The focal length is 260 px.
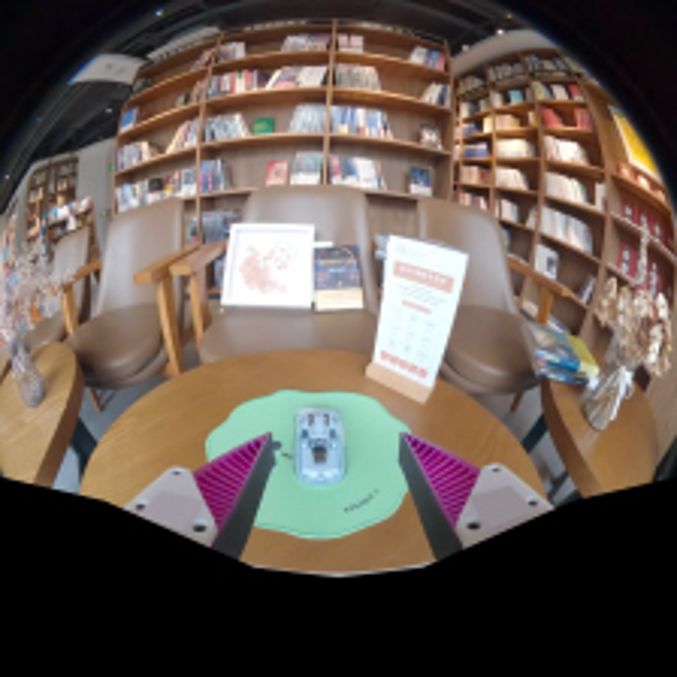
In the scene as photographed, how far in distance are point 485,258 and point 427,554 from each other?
1075mm

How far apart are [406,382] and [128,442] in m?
0.423

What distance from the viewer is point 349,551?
0.621ft

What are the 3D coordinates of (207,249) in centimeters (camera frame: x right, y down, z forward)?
(-43.6, -29.2, 76.4)

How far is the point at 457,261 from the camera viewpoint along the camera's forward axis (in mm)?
277

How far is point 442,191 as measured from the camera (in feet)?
5.413

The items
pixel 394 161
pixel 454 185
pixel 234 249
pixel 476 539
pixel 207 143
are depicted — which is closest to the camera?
pixel 476 539

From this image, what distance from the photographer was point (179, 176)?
1.406m

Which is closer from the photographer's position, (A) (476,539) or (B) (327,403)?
(A) (476,539)

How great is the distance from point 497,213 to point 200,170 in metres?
2.872

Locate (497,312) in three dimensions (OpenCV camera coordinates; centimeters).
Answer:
(65.3, -10.2, 95.0)

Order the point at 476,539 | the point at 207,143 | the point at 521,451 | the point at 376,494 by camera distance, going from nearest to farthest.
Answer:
the point at 476,539 → the point at 376,494 → the point at 521,451 → the point at 207,143

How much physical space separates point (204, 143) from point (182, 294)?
1.289 m

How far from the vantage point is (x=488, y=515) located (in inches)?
2.48

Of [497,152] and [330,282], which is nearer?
[330,282]

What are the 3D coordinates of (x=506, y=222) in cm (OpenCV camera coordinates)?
(180.9, -124.8, 223.0)

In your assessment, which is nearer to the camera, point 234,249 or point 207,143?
point 234,249

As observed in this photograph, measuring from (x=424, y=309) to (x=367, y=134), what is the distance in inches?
65.02

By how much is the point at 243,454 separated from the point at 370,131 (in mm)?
1886

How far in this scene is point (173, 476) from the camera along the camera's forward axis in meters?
0.085

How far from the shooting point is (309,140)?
1442 mm

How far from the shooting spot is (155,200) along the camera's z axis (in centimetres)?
144.7

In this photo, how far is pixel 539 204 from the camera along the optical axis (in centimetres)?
156.3
